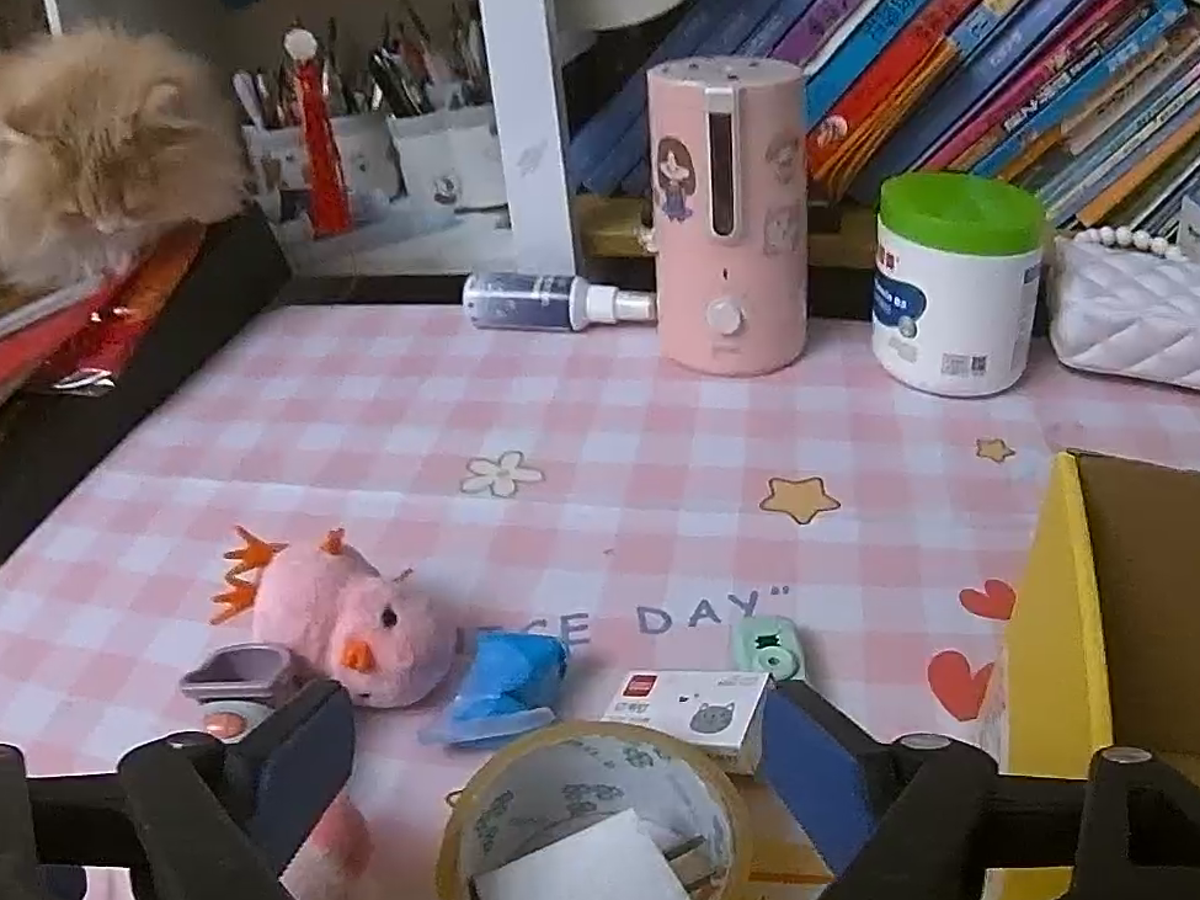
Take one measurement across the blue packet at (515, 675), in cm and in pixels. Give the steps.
Real span ≈ 4.4 cm
Edges: (481, 746), (536, 634)
Span in the image = √((536 - 481)² + (746 - 634)²) = 125 px
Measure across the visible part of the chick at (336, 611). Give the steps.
Real span ≈ 4.5 cm
Edges: (305, 667), (366, 560)
Span in the image = √((366 - 305)² + (667 - 560)²) = 123 px
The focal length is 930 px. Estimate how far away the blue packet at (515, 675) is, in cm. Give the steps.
Distance from the camera = focal length · real span / span in the image = 930 · 4.4 / 125 = 32.7 cm
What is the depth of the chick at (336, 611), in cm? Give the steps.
Distance from the camera = focal length · real span / span in the image = 930 · 4.5 / 123 = 34.0 cm
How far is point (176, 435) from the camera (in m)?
0.518
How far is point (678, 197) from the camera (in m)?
0.457
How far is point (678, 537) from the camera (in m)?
0.397
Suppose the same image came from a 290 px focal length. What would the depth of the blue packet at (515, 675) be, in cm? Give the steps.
Distance from the camera = focal length · real span / span in the image = 290 · 4.4 / 125 = 10.2 cm
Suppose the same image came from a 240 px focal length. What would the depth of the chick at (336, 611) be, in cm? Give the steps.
Distance from the camera = focal length · real span / span in the image = 240 · 4.5 / 123 = 8.8 cm
